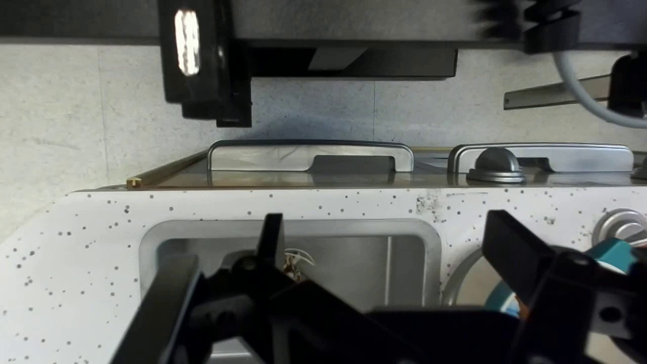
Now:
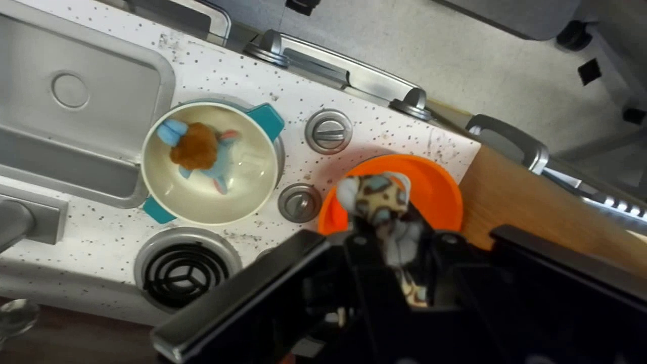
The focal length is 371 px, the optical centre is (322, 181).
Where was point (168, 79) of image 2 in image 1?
[433, 244]
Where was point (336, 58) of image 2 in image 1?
[528, 149]
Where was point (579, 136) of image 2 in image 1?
out of view
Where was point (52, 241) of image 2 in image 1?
out of view
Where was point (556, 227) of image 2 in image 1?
out of view
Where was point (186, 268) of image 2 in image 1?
out of view
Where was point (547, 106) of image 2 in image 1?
out of view
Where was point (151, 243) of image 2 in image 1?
out of view
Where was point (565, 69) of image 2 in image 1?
out of view
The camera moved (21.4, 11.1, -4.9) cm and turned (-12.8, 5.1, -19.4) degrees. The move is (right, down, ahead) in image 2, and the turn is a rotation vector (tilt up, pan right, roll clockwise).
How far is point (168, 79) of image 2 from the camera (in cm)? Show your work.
Same point in image 1: (433, 244)
Lens distortion: small
Without the rotation = (433, 244) rotated by (12.8, -5.1, 19.4) degrees = (384, 188)
Parallax in x = 384 - 168 = 216 px
Pixels from centre = 384 - 322 = 62 px
Depth = (focal length · move right - pixels from centre · move ahead) / parallax = (371 · 21.4 - 62 · (-4.9)) / 216 = (7939.4 - (-303.8)) / 216 = 8243.2 / 216 = 38.2 cm
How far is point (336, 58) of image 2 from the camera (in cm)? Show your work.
Same point in image 1: (528, 149)
Lens distortion: small
Without the rotation = (528, 149) rotated by (12.8, -5.1, 19.4) degrees = (504, 132)
Parallax in x = 504 - 336 = 168 px
Pixels from centre = 504 - 322 = 182 px
Depth = (focal length · move right - pixels from centre · move ahead) / parallax = (371 · 21.4 - 182 · (-4.9)) / 168 = (7939.4 - (-891.8)) / 168 = 8831.2 / 168 = 52.6 cm
